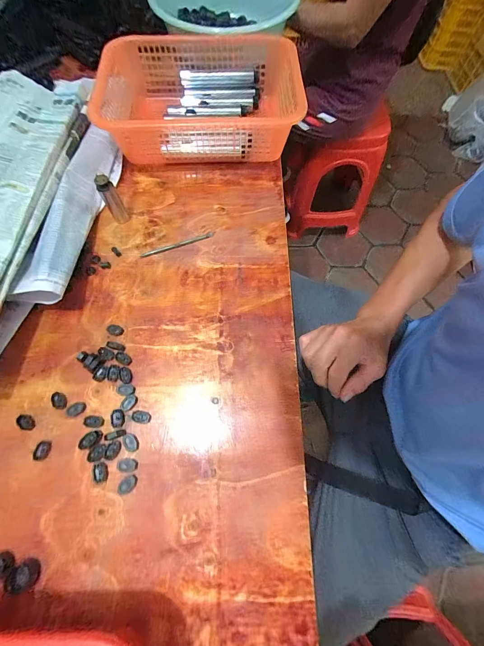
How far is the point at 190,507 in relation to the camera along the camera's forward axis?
308 millimetres

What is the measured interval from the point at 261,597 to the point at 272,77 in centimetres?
78.8

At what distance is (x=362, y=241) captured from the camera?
119.8 cm

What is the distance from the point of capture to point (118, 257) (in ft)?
1.407

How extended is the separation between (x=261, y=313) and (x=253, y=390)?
0.357 feet

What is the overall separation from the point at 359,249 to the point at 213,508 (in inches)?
45.36

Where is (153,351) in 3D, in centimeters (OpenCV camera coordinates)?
(-11.9, 3.9, 37.5)

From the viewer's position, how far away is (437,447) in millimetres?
296

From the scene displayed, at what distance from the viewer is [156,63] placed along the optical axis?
1.711ft

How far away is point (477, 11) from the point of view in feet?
4.334

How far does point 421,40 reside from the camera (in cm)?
67.2

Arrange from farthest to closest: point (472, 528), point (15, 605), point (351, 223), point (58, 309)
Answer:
point (351, 223) → point (58, 309) → point (472, 528) → point (15, 605)

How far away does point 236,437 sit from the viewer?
0.336m

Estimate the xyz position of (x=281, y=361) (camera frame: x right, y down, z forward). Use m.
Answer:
(0.053, 0.051, 0.369)

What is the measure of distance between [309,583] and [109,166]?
64.2cm

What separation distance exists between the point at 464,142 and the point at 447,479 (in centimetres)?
169.6

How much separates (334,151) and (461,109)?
102.9 cm

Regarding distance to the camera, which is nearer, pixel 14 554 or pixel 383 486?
pixel 14 554

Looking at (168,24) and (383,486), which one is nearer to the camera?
(383,486)

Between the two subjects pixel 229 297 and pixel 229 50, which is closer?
pixel 229 297

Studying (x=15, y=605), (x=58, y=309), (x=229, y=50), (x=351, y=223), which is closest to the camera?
(x=15, y=605)

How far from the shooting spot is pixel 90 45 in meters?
0.581

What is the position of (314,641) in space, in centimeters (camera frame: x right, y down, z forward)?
(7.0, 31.0, 27.0)
